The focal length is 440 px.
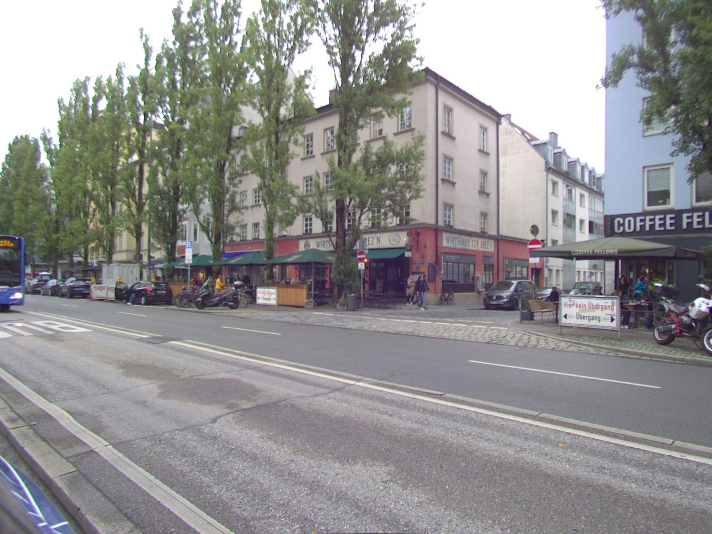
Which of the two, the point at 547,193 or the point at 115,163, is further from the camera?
the point at 115,163

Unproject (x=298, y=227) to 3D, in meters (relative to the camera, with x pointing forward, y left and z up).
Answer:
(34.68, 4.39, 2.96)

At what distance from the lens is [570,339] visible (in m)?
10.6

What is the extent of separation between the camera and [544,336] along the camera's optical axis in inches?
451

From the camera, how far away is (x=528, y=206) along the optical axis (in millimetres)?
40641

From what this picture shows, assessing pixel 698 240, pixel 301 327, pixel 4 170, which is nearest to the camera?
pixel 301 327

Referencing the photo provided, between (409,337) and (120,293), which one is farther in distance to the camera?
(120,293)

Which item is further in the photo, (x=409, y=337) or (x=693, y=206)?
(x=693, y=206)

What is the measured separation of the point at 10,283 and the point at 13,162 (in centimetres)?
7559

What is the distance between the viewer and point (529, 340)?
10881 millimetres

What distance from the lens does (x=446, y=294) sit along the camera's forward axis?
27472 millimetres

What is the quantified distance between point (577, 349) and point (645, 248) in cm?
529

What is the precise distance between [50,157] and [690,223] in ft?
229

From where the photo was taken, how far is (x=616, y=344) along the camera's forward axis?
9.69 m

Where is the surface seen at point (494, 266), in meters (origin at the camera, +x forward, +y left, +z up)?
(32.54, -10.28, 0.05)

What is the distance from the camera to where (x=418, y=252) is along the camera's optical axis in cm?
2665

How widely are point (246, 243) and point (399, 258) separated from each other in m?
17.3

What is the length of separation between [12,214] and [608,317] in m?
91.9

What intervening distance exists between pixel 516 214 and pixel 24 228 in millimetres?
68701

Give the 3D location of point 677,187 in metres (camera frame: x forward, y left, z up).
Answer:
(17.60, -13.17, 3.17)

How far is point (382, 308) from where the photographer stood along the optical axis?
77.9 feet

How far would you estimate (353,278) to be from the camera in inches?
903

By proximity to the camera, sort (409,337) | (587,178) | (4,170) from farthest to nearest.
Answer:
(4,170) > (587,178) > (409,337)
